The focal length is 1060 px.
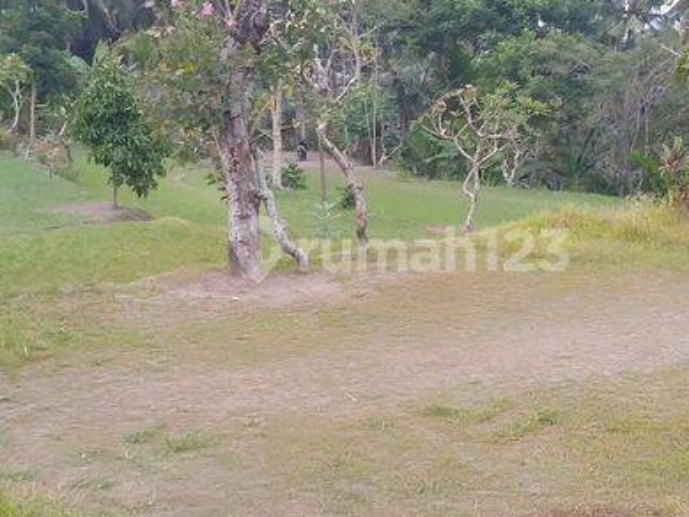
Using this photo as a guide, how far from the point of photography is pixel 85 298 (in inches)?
346

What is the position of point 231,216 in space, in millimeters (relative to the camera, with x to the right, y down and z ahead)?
(-991, -366, 9329)

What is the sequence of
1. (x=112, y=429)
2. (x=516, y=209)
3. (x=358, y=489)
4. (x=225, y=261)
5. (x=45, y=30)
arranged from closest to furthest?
(x=358, y=489) → (x=112, y=429) → (x=225, y=261) → (x=516, y=209) → (x=45, y=30)

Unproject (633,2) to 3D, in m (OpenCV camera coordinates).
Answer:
(8.50, -7.54, 30.62)

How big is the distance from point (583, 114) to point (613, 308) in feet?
60.3

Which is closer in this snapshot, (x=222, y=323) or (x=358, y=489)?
(x=358, y=489)

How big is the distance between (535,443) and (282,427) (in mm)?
1339

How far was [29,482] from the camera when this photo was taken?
15.3ft

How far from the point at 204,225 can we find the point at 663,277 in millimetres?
7280

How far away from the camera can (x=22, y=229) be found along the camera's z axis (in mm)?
14331

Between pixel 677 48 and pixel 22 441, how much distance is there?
20461 mm

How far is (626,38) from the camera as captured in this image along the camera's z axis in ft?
102

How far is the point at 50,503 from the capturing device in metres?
3.97

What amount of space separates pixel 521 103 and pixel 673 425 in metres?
15.8

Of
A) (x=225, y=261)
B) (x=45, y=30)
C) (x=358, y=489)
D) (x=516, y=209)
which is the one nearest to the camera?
(x=358, y=489)

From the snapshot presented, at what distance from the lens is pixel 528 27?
1071 inches

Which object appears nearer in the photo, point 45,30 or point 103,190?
point 103,190

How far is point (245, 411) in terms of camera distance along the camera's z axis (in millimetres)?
5928

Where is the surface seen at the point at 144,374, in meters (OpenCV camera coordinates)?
(-1.25, 0.73, 6.70)

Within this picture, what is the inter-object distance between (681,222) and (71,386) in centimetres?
766

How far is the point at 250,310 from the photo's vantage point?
27.5 ft

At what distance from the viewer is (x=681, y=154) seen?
1322cm
